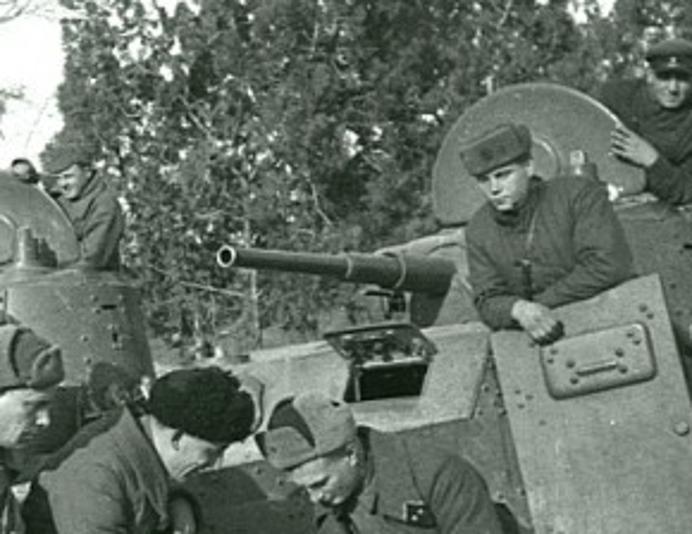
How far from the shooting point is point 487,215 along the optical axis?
653cm

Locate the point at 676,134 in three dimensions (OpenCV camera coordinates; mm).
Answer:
(1243, -496, 7530)

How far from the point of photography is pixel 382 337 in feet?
21.0

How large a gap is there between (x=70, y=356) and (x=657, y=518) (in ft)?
7.91

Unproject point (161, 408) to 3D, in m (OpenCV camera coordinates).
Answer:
(-0.44, 0.34, 4.65)

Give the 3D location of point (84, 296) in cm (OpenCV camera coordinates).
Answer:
(-99, 11, 736)

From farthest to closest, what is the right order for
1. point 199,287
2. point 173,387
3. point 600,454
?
1. point 199,287
2. point 600,454
3. point 173,387

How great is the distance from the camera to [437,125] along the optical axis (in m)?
8.93

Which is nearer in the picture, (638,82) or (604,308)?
(604,308)

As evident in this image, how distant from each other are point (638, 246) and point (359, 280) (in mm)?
1066

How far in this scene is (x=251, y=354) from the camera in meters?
6.92

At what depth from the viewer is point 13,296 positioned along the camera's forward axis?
7281 mm

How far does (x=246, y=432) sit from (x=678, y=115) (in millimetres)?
3358

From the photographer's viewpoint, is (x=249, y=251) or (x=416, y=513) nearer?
(x=416, y=513)

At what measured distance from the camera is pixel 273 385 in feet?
21.8

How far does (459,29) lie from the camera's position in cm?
904

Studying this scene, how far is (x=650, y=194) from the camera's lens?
24.4ft

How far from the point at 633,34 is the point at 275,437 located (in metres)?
5.73

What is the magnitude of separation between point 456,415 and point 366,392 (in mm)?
545

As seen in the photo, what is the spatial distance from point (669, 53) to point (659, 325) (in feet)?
6.49

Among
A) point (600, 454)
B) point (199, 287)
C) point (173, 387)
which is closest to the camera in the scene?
point (173, 387)

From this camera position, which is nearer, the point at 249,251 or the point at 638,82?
the point at 249,251

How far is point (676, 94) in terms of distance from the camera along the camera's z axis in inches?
300
